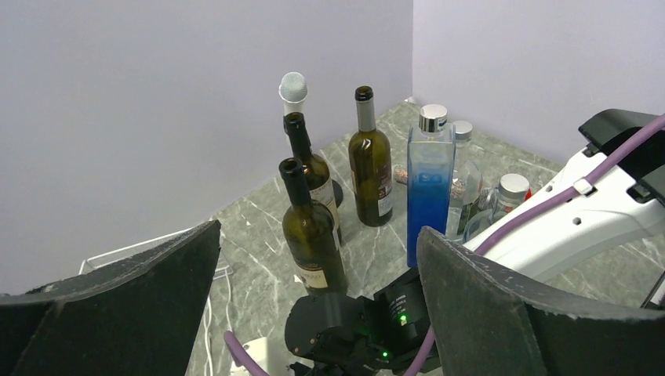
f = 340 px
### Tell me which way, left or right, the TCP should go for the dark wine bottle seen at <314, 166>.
left

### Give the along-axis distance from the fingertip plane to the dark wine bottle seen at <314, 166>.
295 mm

